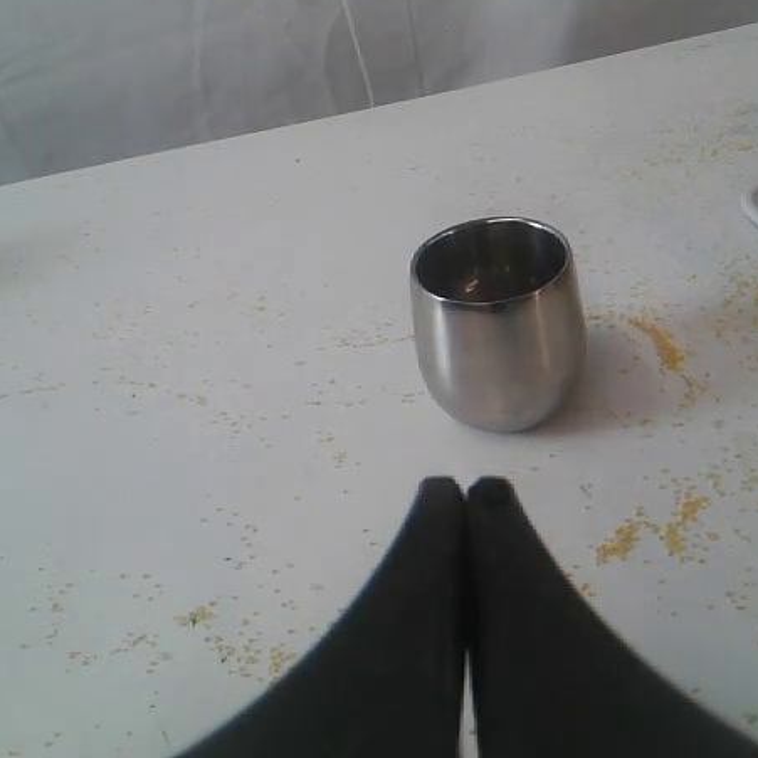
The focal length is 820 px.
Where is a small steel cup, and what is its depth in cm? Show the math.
Pixel: (494, 286)
Edges: (480, 219), (516, 431)
Span in pixels = √((516 - 480)² + (431 - 219)²) = 215 px
Real span ≈ 9.2 cm
Distance = focal length × real span / span in pixels = 820 × 9.2 / 215 = 35.1 cm
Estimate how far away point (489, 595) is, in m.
0.09
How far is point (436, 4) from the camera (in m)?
0.71
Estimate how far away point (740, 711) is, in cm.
24.5
